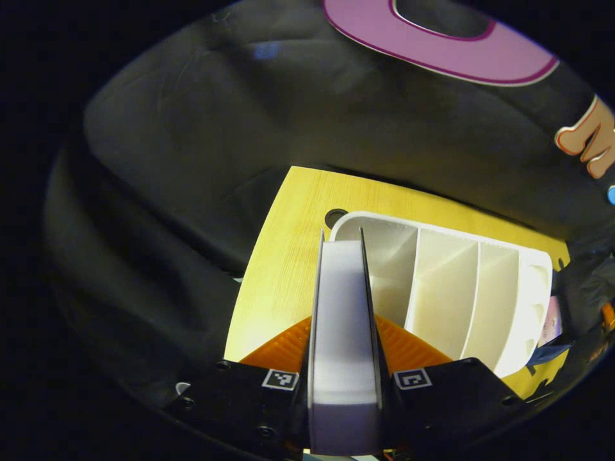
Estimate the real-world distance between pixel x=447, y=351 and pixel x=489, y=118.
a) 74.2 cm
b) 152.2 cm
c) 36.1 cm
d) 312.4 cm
c)
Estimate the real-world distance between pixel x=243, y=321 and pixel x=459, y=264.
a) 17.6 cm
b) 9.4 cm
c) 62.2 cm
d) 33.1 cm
d)
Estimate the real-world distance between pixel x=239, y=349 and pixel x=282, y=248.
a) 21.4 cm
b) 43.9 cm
a)
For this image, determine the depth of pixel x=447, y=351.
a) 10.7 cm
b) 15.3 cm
b)
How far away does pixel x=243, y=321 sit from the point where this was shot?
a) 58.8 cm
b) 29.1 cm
b)
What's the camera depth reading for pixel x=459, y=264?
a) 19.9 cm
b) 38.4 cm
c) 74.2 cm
a)
